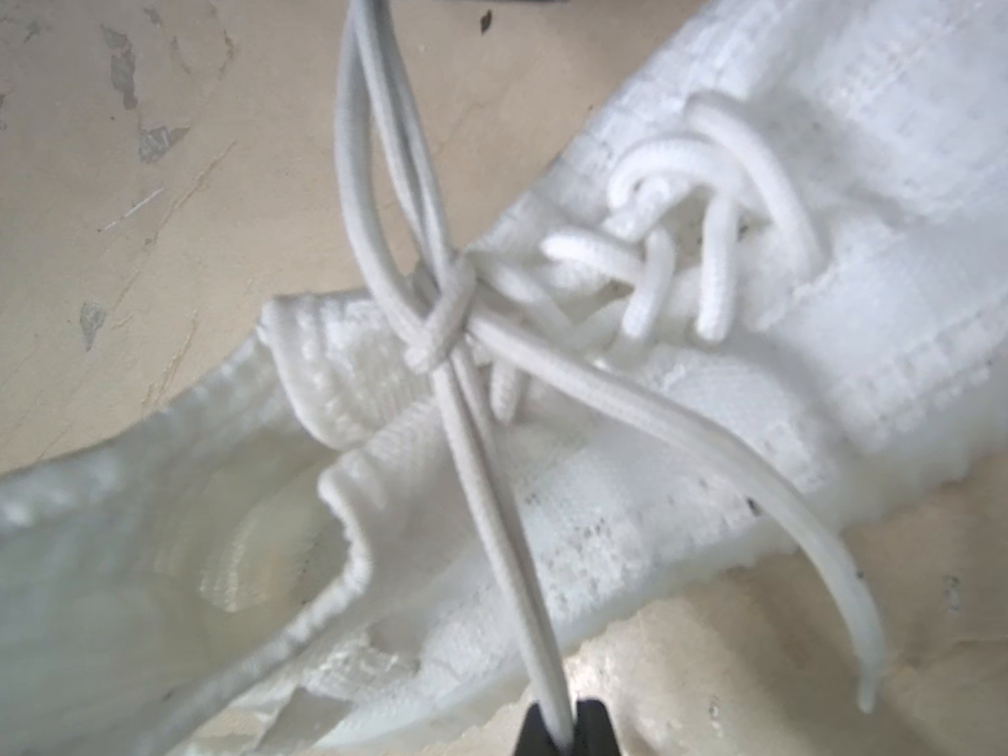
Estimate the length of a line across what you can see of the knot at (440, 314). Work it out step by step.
Actual span ≈ 1.6 cm
Opposite edges: (431, 372), (449, 263)
Apparent span = √((449 - 431)² + (372 - 263)²) = 110 px
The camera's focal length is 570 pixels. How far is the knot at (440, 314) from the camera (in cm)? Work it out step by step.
Distance = focal length · actual span / apparent span = 570 · 1.6 / 110 = 8.3 cm
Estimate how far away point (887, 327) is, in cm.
9.3
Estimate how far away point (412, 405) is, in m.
0.092
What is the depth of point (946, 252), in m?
0.090
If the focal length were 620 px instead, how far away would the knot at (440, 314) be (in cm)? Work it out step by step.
Distance = focal length · actual span / apparent span = 620 · 1.6 / 110 = 9.0 cm
